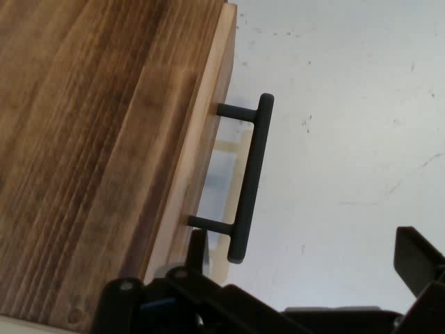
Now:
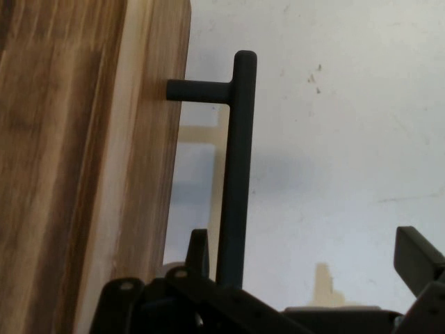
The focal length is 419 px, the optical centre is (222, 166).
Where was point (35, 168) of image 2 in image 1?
[158, 125]
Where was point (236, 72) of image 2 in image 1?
[260, 105]
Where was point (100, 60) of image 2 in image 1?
[196, 78]
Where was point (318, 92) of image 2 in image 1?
[308, 131]
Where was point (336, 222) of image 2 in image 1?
[311, 212]
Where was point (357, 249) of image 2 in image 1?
[322, 230]
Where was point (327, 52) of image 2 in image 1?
[316, 108]
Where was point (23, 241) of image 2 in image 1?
[149, 158]
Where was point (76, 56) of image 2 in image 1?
[184, 74]
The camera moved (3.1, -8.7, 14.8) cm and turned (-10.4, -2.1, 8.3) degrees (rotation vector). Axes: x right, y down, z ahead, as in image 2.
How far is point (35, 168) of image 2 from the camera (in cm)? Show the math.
Same point in image 1: (158, 125)
Lens distortion: small
Corrected for the turn = (158, 125) rotated by (10.4, 2.1, -8.3) degrees = (161, 56)
Parallax in x = 161 - 35 = 126 px
Pixels from centre = 161 - 222 = -61 px
Depth = (focal length · move right - pixels from centre · move ahead) / parallax = (419 · 3.1 - (-61) · 14.8) / 126 = (1298.9 - (-902.8)) / 126 = 2201.7 / 126 = 17.5 cm
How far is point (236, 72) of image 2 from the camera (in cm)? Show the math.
Same point in image 1: (260, 105)
Lens distortion: small
Corrected for the turn = (260, 105) rotated by (10.4, 2.1, -8.3) degrees = (262, 18)
Parallax in y = 18 - 72 = -54 px
Pixels from centre = 18 - 166 = -148 px
Depth = (focal length · move down - pixels from centre · move ahead) / parallax = (419 · (-8.7) - (-148) · 14.8) / (-54) = (-3645.3 - (-2190.4)) / (-54) = -1454.9 / (-54) = 26.9 cm
